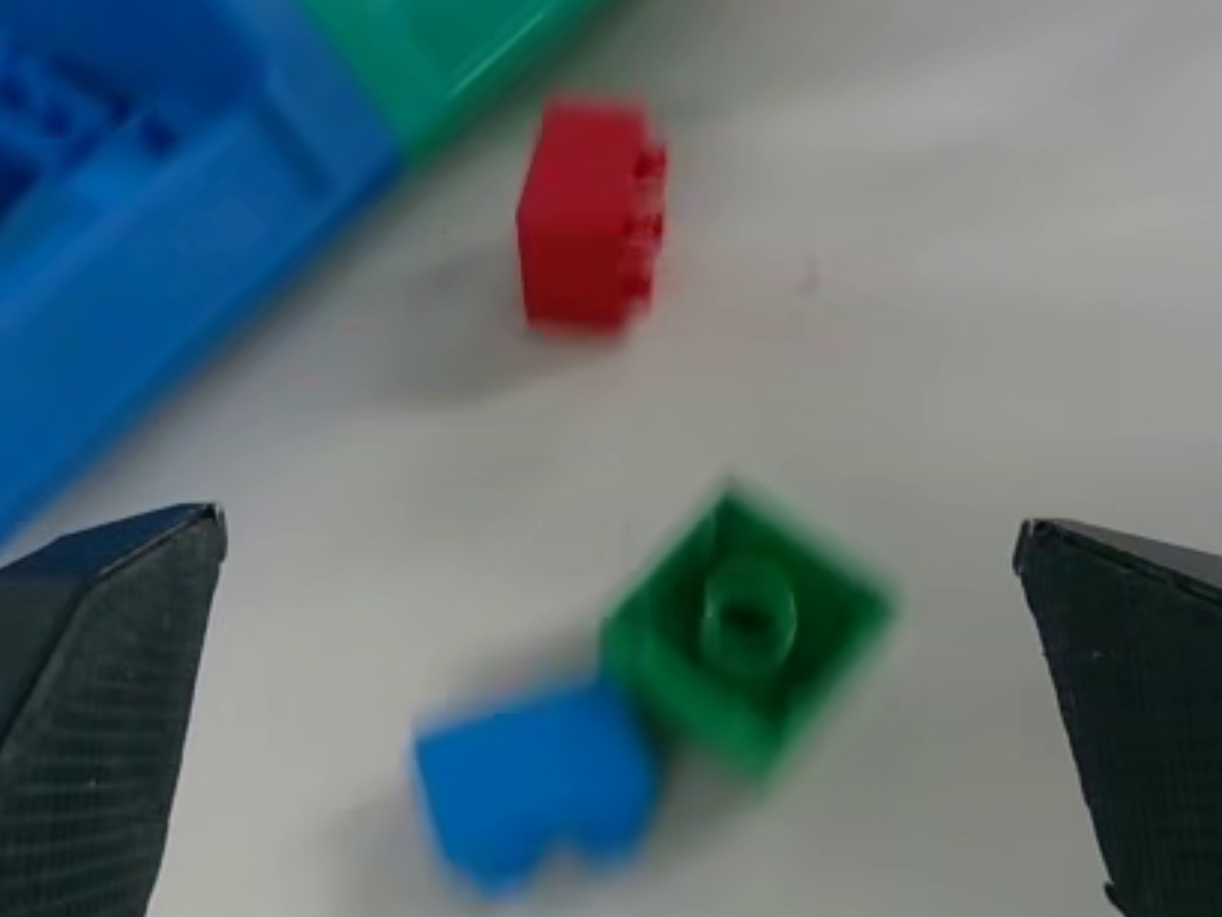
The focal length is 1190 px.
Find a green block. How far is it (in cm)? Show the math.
Position in the image: (738, 636)
Endpoints: (667, 727), (810, 542)
Apparent size = √((810 − 667)² + (727 − 542)²) = 234 px
Real size ≈ 3.3 cm
Depth = focal length × real size ÷ apparent size = 1190 × 3.3 ÷ 234 = 16.8 cm
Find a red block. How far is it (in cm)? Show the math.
Position in the image: (597, 172)
Endpoints: (581, 327), (599, 106)
Apparent size = √((599 − 581)² + (327 − 106)²) = 222 px
Real size ≈ 4.0 cm
Depth = focal length × real size ÷ apparent size = 1190 × 4.0 ÷ 222 = 21.4 cm
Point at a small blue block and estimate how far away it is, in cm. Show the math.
Position in the image: (552, 771)
Endpoints: (428, 819), (653, 758)
Apparent size = √((653 − 428)² + (819 − 758)²) = 233 px
Real size ≈ 3.2 cm
Depth = focal length × real size ÷ apparent size = 1190 × 3.2 ÷ 233 = 16.3 cm
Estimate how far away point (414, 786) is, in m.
0.175
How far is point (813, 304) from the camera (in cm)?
21.5
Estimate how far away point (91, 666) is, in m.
0.074
